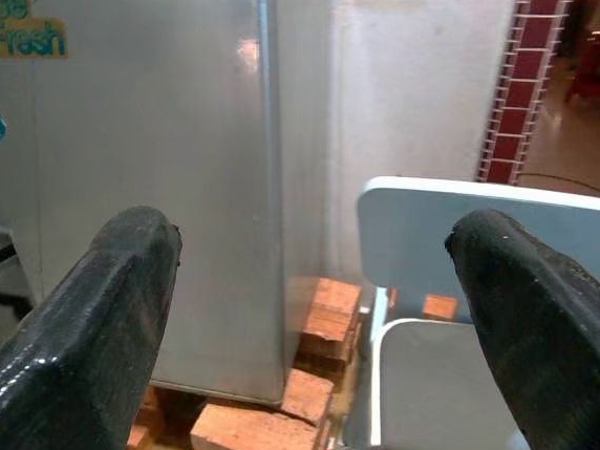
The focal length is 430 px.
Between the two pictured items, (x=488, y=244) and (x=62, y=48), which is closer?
(x=488, y=244)

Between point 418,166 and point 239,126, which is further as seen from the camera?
point 418,166

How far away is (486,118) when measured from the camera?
2.713 feet

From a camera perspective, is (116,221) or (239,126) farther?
(239,126)

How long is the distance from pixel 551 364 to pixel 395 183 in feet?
1.604

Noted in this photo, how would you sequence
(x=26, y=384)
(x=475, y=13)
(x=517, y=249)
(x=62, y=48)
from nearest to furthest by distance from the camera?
(x=26, y=384), (x=517, y=249), (x=62, y=48), (x=475, y=13)

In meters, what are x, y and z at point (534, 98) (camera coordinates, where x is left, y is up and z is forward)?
(-0.424, 0.230, 0.760)

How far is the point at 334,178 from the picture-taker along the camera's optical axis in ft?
3.217

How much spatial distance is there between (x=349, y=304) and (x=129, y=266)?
0.942 m

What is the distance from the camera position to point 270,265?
0.579m

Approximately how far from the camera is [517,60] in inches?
29.14

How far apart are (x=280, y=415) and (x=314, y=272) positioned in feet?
0.992

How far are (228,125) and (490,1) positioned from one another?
0.552 meters

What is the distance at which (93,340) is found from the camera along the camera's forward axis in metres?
0.059

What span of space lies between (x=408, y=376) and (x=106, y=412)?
56.3cm

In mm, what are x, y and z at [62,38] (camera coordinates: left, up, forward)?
(271, 212, 458)

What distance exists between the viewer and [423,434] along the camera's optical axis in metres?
0.500

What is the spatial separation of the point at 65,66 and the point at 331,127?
1.854 ft

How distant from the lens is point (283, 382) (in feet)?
2.439

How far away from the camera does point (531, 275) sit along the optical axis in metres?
0.074

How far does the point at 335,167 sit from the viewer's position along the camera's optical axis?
3.167ft

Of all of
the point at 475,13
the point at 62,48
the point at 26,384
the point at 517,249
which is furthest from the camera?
the point at 475,13

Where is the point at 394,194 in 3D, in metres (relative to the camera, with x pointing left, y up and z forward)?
(-0.121, 0.039, 0.541)
